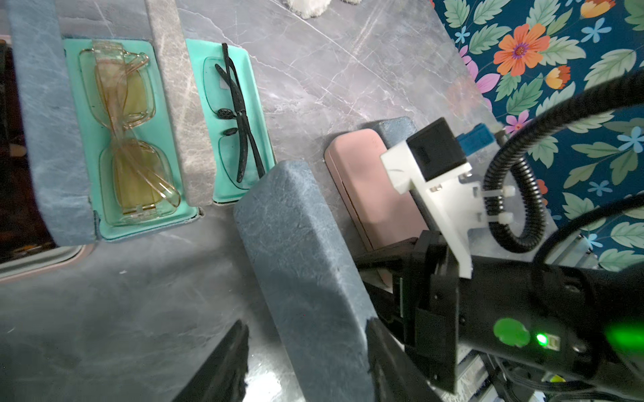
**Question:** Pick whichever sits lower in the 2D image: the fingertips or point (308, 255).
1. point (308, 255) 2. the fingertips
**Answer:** 2. the fingertips

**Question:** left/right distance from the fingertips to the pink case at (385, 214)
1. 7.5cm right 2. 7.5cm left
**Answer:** 1. 7.5cm right

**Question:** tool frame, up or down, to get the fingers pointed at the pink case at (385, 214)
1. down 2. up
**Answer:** 1. down

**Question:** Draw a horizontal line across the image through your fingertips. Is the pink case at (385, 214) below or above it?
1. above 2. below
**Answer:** 1. above

